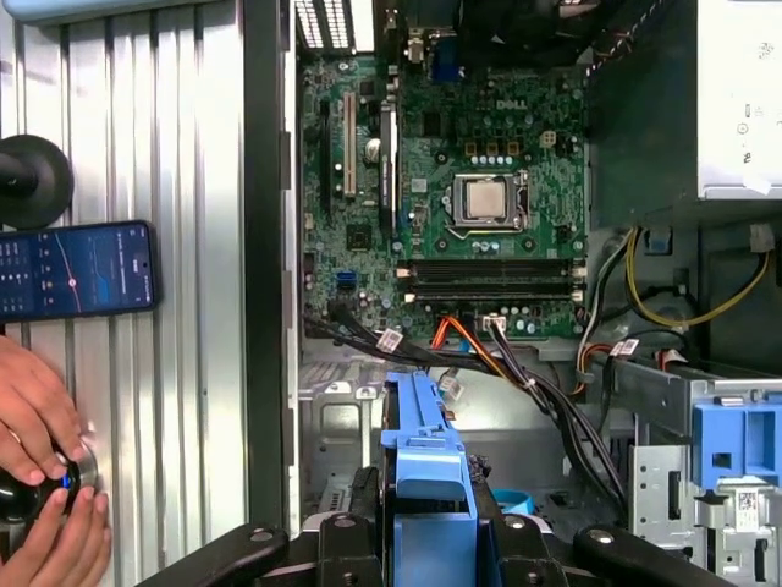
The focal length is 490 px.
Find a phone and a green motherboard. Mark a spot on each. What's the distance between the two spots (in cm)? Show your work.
Phone: pixel (93, 269), depth ≈ 41.7 cm
Green motherboard: pixel (495, 137), depth ≈ 41.6 cm
Difference in the image plane ≈ 36.7 cm
Depth difference = 41.7 - 41.6 = 0.1 cm
Straight-line distance = √(difference in the image plane² + depth difference²) = √(36.7² + 0.1²) = 36.7 cm
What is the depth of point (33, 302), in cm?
41.9
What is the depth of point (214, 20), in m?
0.428
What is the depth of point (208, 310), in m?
0.432
